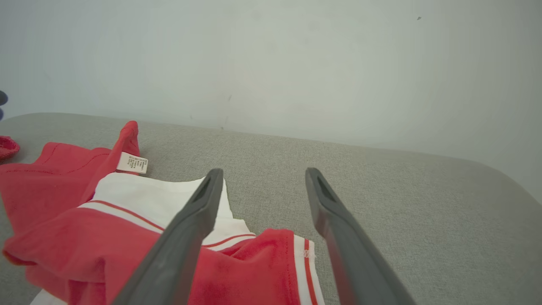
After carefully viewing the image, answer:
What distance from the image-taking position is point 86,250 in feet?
0.407

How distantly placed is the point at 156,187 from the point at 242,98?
338 mm

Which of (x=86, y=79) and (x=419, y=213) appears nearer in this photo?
(x=419, y=213)

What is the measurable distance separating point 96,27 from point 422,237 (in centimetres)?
74.1

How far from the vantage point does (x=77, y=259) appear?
123 millimetres

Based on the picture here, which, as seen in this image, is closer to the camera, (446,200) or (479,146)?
(446,200)

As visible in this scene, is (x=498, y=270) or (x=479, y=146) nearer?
(x=498, y=270)

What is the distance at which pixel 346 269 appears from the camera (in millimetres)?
62

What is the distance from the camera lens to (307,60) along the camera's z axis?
0.444 metres

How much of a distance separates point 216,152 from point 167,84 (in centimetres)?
33.0

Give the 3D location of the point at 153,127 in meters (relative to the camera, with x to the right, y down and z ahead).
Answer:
(-0.214, -0.044, 0.380)

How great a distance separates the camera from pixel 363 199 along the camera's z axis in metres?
0.252

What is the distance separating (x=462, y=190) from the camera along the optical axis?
283mm

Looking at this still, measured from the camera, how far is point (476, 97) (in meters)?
0.423

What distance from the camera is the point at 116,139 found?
33.6 cm

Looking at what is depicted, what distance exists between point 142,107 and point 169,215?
1.629 feet

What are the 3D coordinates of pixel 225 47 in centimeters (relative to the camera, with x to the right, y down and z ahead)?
(-9.9, -22.9, 45.8)

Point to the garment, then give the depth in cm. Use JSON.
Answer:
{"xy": [106, 220], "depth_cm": 15.1}
